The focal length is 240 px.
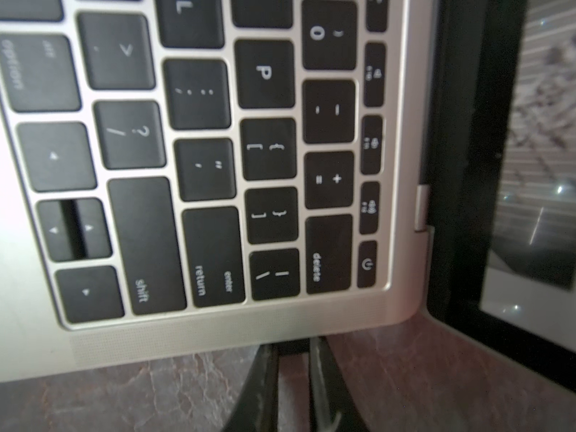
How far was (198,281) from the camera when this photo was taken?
0.081 meters

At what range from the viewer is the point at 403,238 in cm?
9.0

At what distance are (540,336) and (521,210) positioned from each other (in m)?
0.034

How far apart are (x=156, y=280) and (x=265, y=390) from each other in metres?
0.046

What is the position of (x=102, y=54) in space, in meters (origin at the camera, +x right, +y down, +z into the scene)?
(-0.048, -0.039, 0.063)

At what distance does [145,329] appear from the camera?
0.267ft

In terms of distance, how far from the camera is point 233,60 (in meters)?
0.068

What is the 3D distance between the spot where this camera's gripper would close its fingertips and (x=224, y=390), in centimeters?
3.3

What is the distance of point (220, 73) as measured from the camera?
6.8 centimetres

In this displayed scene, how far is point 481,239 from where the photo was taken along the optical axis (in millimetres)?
74

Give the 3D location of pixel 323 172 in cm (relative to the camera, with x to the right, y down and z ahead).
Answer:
(1.2, -1.3, 7.9)

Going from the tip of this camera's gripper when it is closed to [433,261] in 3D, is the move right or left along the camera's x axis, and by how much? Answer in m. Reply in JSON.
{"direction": "right", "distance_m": 0.050}

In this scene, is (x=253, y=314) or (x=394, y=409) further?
(x=394, y=409)

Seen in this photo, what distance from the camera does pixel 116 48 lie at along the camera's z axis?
2.48 inches

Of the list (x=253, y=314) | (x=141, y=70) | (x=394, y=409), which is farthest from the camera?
(x=394, y=409)

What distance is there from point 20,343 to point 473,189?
0.147m

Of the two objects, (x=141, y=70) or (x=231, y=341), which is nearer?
(x=141, y=70)

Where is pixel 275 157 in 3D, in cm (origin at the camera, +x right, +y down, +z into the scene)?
(-0.4, -1.7, 7.6)

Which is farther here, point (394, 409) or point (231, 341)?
point (394, 409)

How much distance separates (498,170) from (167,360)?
12.6 cm

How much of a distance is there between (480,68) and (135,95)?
96 mm

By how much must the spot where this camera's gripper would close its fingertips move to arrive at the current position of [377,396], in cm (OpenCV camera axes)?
(4.0, 2.9, 1.7)

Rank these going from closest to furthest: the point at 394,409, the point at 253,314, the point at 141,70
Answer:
1. the point at 141,70
2. the point at 253,314
3. the point at 394,409

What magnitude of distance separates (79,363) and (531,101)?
152 millimetres

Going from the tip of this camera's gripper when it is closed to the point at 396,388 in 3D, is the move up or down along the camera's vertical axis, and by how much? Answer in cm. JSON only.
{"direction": "down", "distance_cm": 2.6}

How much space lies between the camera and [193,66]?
67 millimetres

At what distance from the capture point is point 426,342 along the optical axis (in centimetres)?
11.0
